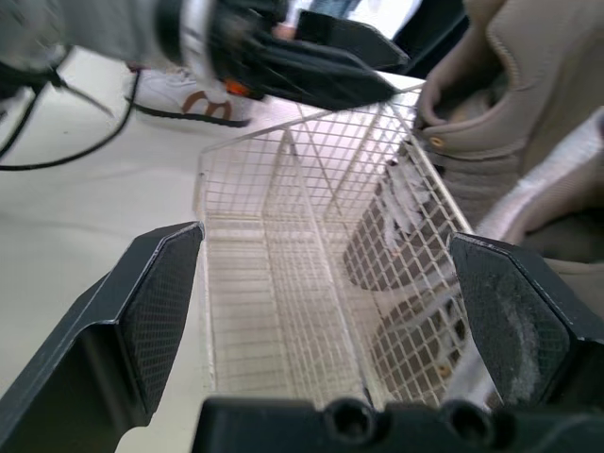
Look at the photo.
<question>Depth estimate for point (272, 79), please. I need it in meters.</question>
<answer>Approximately 0.184 m.</answer>
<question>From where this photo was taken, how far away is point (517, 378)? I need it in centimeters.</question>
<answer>Estimated at 7.0 cm.</answer>
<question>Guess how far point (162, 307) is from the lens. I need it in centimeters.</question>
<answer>7.3 cm.</answer>
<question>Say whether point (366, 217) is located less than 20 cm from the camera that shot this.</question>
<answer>no</answer>
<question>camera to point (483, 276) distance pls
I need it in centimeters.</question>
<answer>I'd say 8.5 cm.</answer>
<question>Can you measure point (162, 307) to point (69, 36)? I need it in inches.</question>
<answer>approx 7.8 in</answer>
